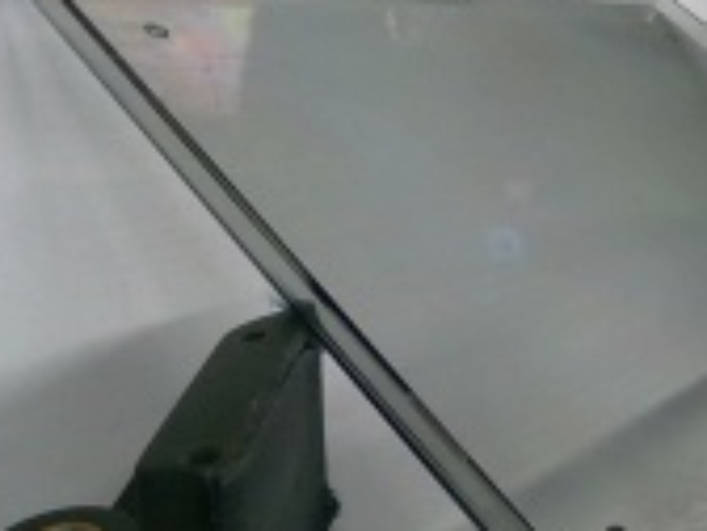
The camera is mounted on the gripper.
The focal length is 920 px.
is the camera less than 10 centimeters away from the spot at (620, 271) Answer: no
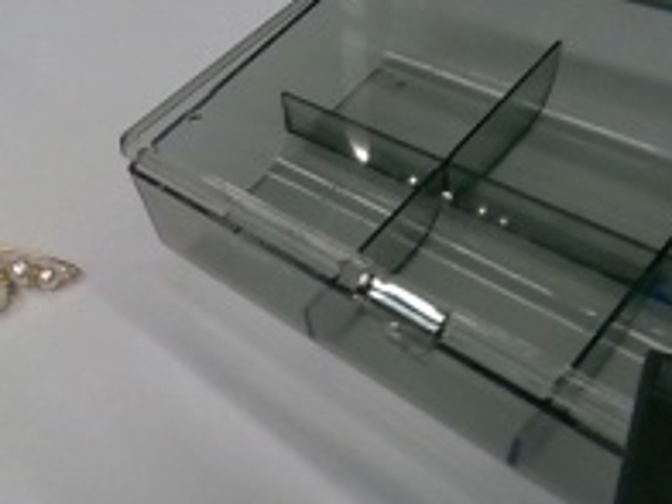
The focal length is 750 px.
is the camera less than 50 centimeters away from the spot at (104, 183) Answer: yes
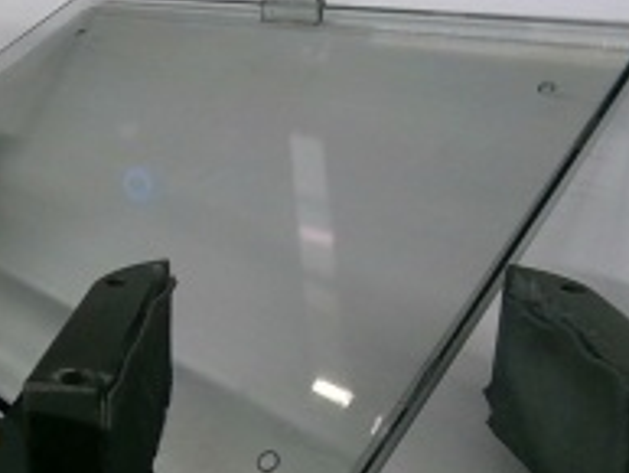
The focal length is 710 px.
is the camera less than 30 centimeters away from the lid at (307, 167) Answer: yes
